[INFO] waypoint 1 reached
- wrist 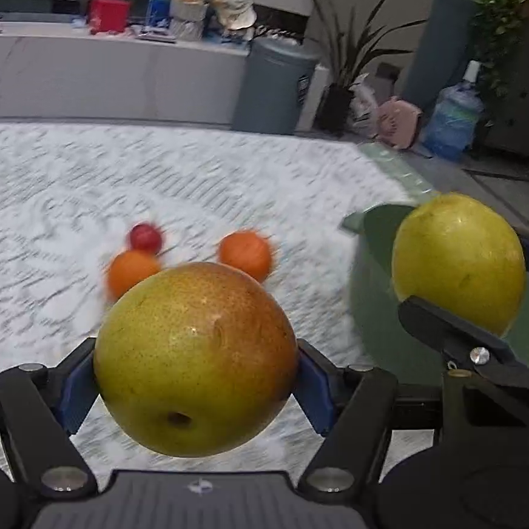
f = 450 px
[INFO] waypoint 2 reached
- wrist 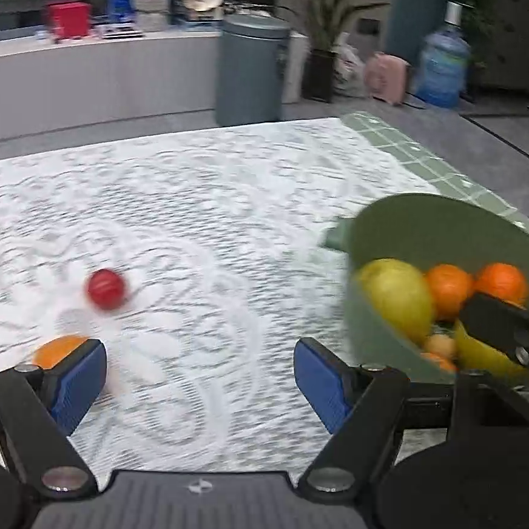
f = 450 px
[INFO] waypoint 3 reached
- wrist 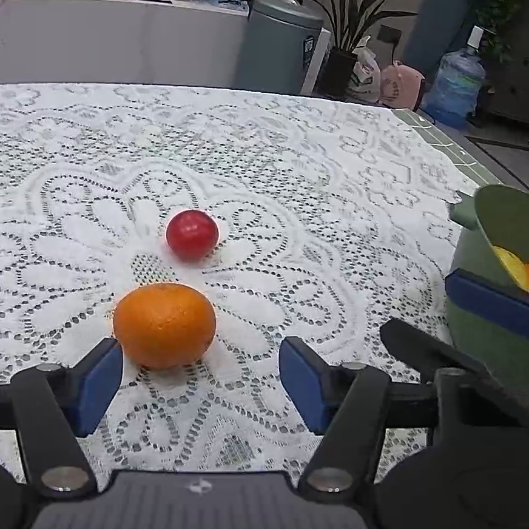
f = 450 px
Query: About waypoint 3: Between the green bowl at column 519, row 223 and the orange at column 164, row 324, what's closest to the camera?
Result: the orange
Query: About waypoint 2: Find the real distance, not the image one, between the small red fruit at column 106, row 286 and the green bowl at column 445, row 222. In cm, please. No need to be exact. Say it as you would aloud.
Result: twenty-seven centimetres
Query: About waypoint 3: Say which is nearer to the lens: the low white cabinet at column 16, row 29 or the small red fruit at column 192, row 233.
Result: the small red fruit
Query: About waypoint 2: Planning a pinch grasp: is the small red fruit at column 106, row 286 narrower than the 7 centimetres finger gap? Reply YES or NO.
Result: YES
